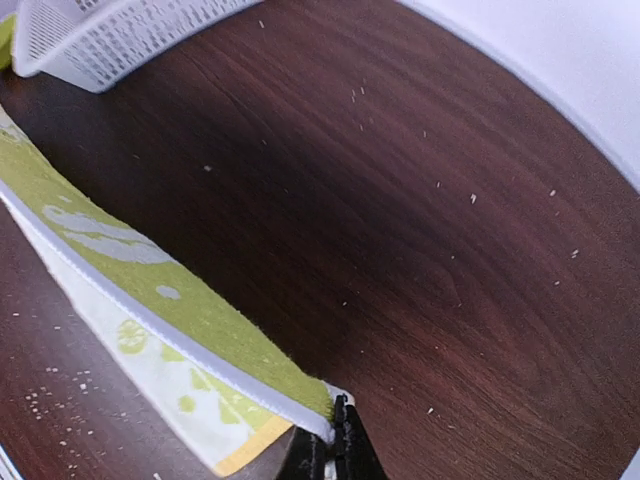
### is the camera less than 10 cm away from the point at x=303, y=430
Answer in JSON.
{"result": true}

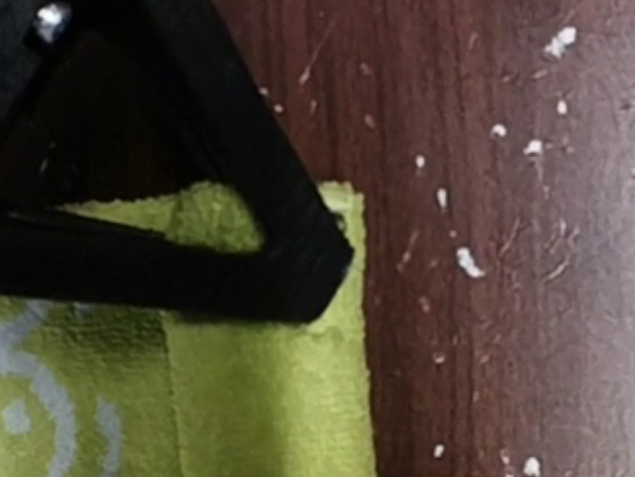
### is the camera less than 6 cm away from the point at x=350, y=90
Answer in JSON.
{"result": false}

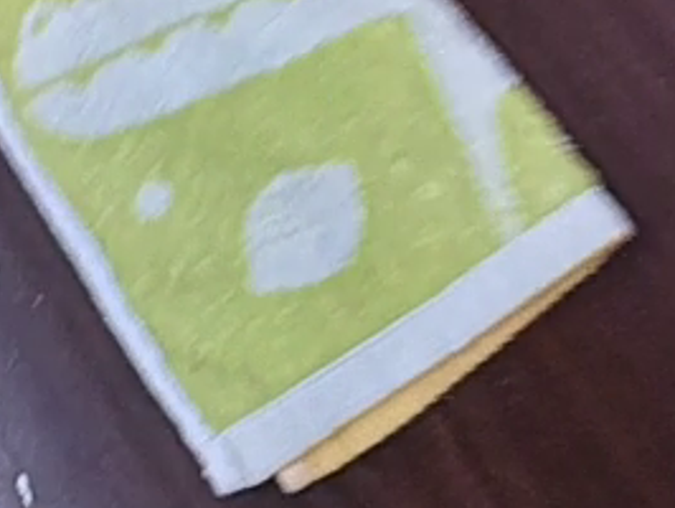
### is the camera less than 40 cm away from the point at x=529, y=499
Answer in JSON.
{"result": true}

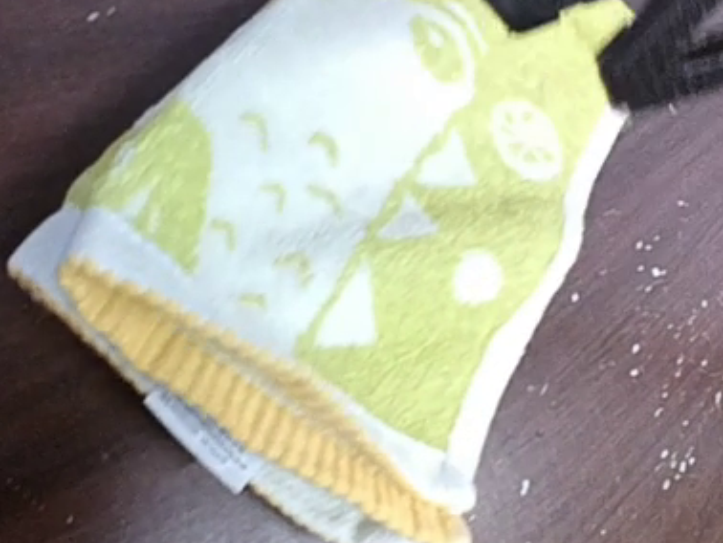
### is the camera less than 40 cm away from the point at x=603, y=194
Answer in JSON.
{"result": true}

